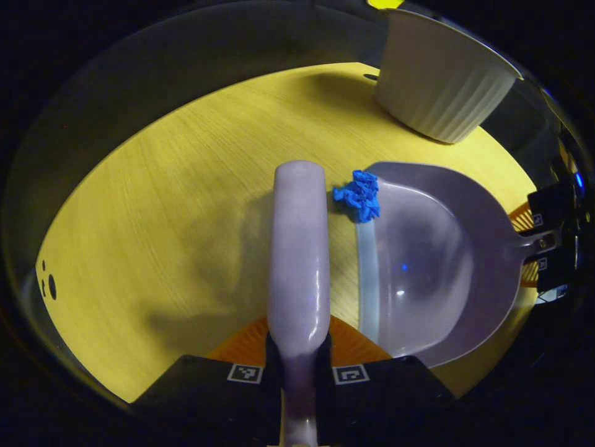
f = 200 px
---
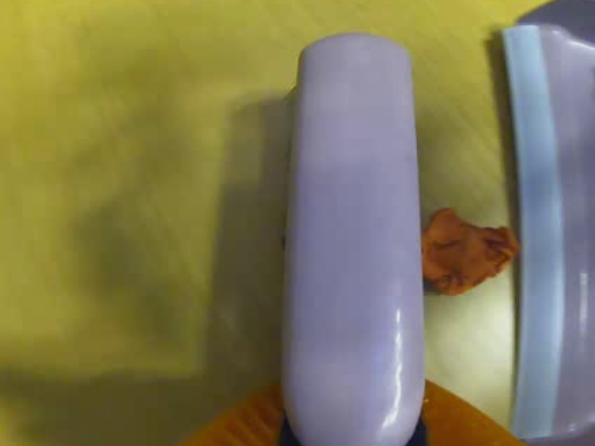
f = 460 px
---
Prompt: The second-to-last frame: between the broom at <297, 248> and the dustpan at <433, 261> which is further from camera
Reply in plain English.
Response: Checking the broom at <297, 248> against the dustpan at <433, 261>, the farther from the camera turns out to be the dustpan.

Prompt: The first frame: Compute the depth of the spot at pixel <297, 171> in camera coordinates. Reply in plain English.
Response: Relative to the camera, the spot at pixel <297, 171> sits at a depth of 13.4 cm.

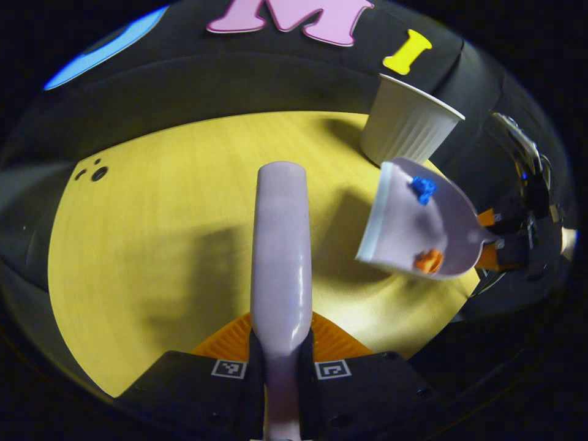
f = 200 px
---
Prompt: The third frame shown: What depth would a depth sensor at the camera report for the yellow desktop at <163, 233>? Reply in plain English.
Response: The range from the camera to the yellow desktop at <163, 233> is 21.3 cm.

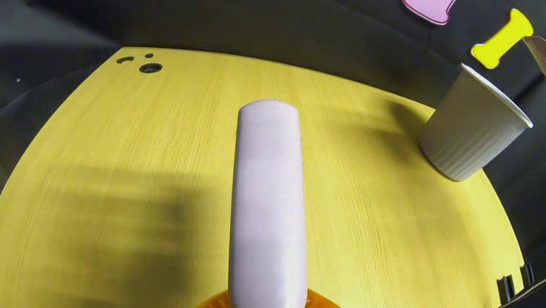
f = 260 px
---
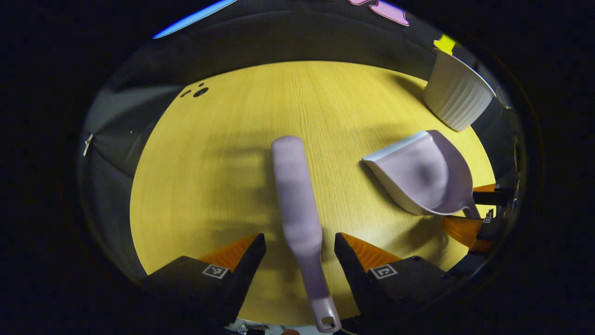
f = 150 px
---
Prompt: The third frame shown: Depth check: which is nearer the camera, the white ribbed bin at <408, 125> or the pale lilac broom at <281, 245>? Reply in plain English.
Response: In the depth comparison of the white ribbed bin at <408, 125> and the pale lilac broom at <281, 245>, the closer one is the pale lilac broom.

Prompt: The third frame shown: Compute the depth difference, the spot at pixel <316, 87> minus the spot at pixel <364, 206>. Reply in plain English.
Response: Along the viewing axis, the spot at pixel <316, 87> lies beyond the spot at pixel <364, 206> by 8.0 cm.

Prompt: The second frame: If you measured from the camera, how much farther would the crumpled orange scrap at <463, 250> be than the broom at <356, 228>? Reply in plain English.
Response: Taking the broom at <356, 228> as the reference, the crumpled orange scrap at <463, 250> is farther away by 3.0 cm.

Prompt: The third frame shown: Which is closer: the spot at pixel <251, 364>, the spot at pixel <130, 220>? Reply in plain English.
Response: Between the spot at pixel <130, 220> and the spot at pixel <251, 364>, the nearer to the camera turns out to be the spot at pixel <251, 364>.

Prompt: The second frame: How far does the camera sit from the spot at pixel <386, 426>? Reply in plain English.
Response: In camera coordinates, the spot at pixel <386, 426> has a depth of 10.2 cm.

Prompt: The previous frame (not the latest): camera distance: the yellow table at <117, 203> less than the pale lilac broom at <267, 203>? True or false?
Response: False.

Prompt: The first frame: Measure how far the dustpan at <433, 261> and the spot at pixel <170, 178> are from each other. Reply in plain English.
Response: The vector from the dustpan at <433, 261> to the spot at pixel <170, 178> has a length of 29.5 cm.

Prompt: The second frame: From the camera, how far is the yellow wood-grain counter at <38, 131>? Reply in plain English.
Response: The estimated depth of the yellow wood-grain counter at <38, 131> from the camera is 15.9 cm.

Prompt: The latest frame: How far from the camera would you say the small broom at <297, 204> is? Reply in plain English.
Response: The picture puts the small broom at <297, 204> at a depth of 12.2 cm.

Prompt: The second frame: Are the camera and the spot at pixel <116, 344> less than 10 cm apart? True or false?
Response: False.

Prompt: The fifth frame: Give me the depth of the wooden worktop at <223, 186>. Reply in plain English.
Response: The distance between the lens and the wooden worktop at <223, 186> is 17.6 cm.

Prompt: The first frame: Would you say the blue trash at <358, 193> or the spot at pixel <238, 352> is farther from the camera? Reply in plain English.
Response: For the blue trash at <358, 193> versus the spot at pixel <238, 352>, the deeper object is the blue trash at <358, 193>.

